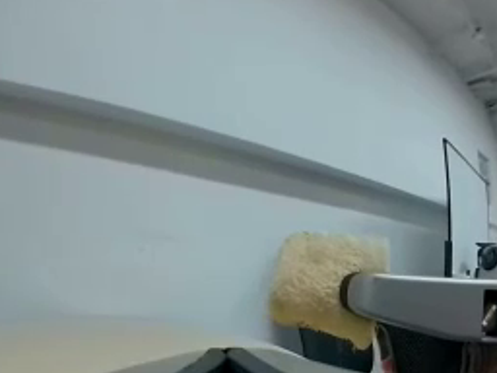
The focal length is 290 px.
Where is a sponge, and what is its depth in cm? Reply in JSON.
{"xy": [327, 286], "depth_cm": 16.0}
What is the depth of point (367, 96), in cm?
148.7
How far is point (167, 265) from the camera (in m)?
1.031
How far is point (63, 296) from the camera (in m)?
0.856
